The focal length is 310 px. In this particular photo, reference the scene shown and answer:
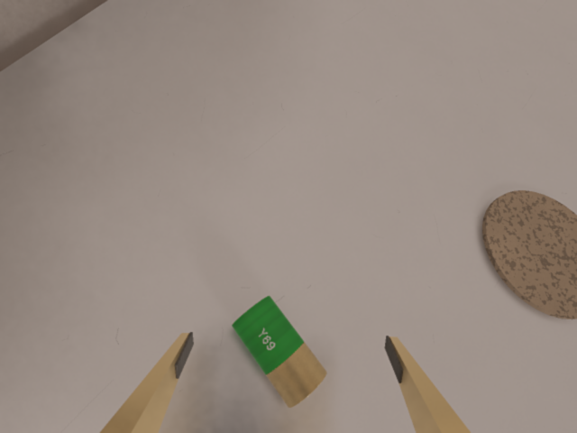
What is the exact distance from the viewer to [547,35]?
37.9 cm

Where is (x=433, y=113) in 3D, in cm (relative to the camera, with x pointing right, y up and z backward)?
(13.3, 9.5, -28.6)

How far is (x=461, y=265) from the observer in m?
0.221

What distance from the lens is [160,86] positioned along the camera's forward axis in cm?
24.7

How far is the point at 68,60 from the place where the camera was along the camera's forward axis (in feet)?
0.796

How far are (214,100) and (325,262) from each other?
6.14 inches

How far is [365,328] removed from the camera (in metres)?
0.191

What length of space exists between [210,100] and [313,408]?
0.226 metres

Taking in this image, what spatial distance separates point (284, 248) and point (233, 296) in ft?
0.145

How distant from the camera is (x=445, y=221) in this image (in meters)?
0.236

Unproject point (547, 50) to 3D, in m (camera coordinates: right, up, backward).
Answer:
(0.304, 0.195, -0.365)

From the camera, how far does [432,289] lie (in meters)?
0.210

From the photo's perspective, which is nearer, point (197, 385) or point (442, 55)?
point (197, 385)

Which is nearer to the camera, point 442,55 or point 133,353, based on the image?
point 133,353

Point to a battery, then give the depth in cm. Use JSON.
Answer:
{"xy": [279, 351], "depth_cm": 15.4}

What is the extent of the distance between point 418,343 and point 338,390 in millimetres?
59

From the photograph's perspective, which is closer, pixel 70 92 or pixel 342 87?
pixel 70 92

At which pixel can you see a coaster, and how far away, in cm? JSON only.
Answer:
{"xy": [535, 250], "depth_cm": 23.3}

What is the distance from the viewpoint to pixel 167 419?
0.156m
